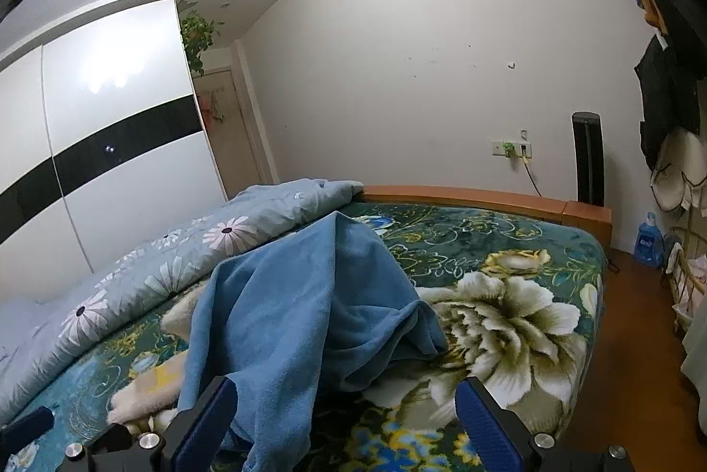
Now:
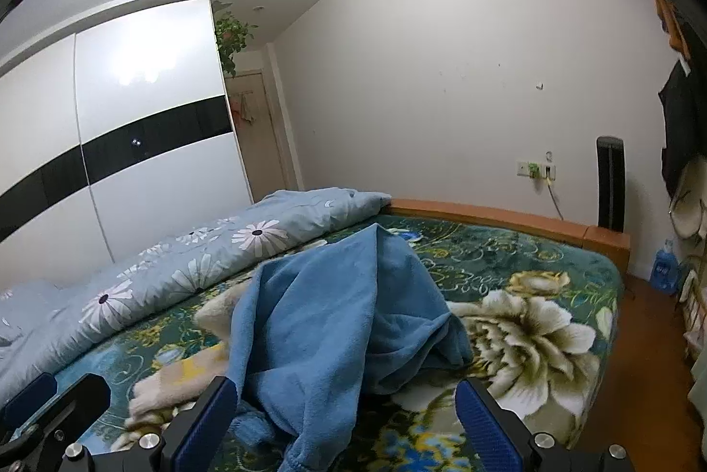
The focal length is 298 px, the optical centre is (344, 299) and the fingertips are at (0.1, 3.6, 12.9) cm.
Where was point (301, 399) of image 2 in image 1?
[252, 406]
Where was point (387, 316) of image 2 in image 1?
[349, 309]
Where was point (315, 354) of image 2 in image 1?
[270, 355]
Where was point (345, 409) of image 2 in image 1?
[298, 415]
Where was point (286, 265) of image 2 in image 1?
[243, 263]
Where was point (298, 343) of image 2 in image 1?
[254, 344]
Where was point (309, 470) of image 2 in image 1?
out of view
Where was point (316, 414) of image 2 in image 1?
[266, 423]
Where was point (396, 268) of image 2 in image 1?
[358, 257]
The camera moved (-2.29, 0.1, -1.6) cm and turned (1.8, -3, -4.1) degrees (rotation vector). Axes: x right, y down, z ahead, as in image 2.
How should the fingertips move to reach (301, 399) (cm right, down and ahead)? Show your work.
Same point in image 1: (252, 406)
Lens distortion: too large to triangulate
Estimated depth ≈ 19.4 cm
Right of the camera ≈ -2.9 cm
Down from the camera ≈ 6.8 cm
From the fingertips = (right, down, depth) − fingertips = (-2.9, 6.8, 19.4) − (0.1, 3.6, 12.9) = (-3.0, 3.2, 6.5) cm
If I closed now, would that point be between the fingertips? no
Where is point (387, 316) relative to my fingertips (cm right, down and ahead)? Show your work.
Same point in image 1: (349, 309)
Lens distortion: small
With the camera's turn undone = (349, 309) rotated by (-1.8, 3, 4.1) degrees = (364, 319)
Parallax in x = 364 − 387 = -23 px
Pixels from centre = 364 − 344 = 20 px
Depth = (focal length × move right − pixels from centre × move ahead) ÷ parallax = (298 × (-2.29) − 20 × (-1.6)) ÷ (-23) = (-682.42 − (-32)) ÷ (-23) = -650.42 ÷ (-23) = 28.3 cm
Right of the camera = (x − centre x) × depth ÷ focal length = (387 − 344) × 28.3 ÷ 298 = 4.1 cm
Down from the camera = (y − centre y) × depth ÷ focal length = (316 − 299) × 28.3 ÷ 298 = 1.6 cm
From the fingertips = (right, down, depth) − fingertips = (4.1, 1.6, 28.3) − (0.1, 3.6, 12.9) = (4.0, -2.0, 15.4) cm
If I closed now, would that point be between the fingertips? no
